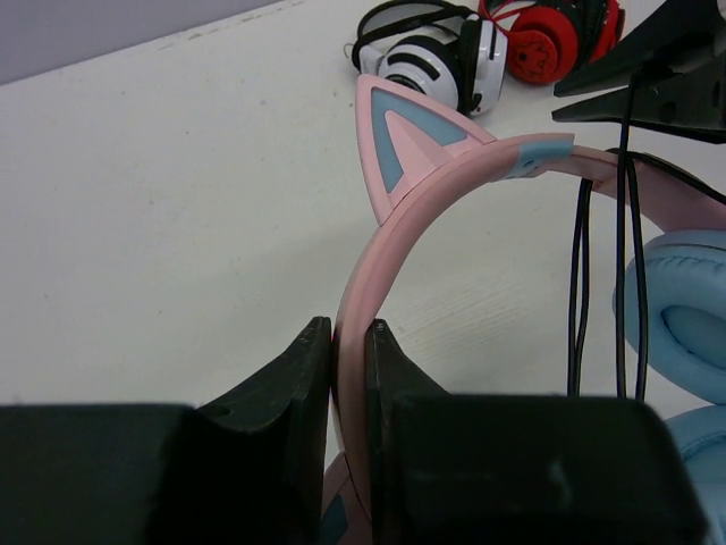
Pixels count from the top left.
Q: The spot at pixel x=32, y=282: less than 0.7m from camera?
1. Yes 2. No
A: 1.
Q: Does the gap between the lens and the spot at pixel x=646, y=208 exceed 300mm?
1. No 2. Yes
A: 1.
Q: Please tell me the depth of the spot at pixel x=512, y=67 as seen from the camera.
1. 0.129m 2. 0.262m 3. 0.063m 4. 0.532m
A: 4.
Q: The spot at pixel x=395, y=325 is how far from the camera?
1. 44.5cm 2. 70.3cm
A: 1.
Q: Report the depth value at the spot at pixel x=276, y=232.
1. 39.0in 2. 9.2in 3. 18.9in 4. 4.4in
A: 3.
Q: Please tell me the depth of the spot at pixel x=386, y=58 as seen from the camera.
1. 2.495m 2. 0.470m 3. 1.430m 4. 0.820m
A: 2.
